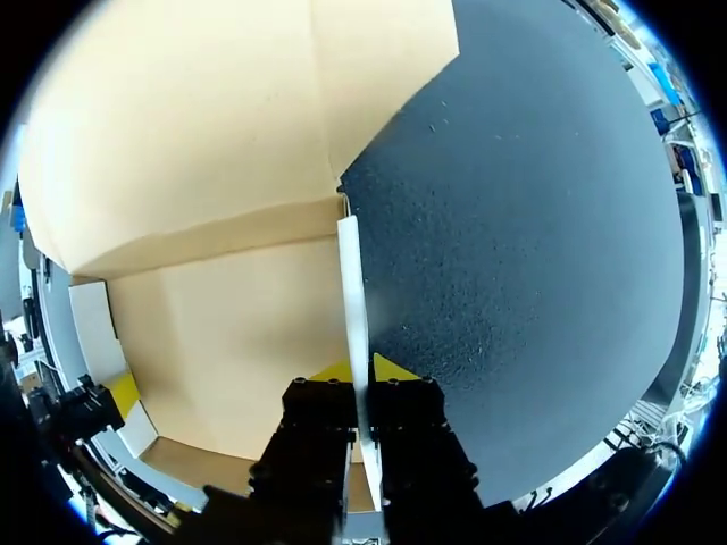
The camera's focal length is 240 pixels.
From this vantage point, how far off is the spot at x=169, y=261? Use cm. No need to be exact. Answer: Approximately 11 cm.
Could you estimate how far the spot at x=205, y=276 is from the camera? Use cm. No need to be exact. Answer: Approximately 11 cm.
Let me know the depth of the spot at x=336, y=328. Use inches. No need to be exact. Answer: Approximately 4 in.
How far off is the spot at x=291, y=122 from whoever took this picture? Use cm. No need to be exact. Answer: Approximately 10 cm.
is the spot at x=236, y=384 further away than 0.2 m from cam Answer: No.
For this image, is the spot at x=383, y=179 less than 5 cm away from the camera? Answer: No.
